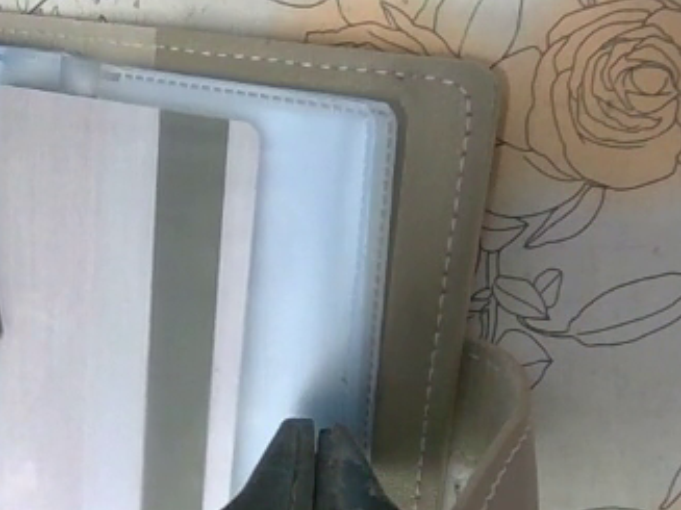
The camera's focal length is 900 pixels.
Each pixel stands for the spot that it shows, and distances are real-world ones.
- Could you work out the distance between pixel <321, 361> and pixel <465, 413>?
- 24 mm
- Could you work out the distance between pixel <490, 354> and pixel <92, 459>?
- 82 mm
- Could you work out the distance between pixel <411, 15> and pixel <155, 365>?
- 74 mm
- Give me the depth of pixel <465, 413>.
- 140 mm
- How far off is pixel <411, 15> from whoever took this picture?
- 139 mm
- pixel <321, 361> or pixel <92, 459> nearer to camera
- Pixel <321, 361>
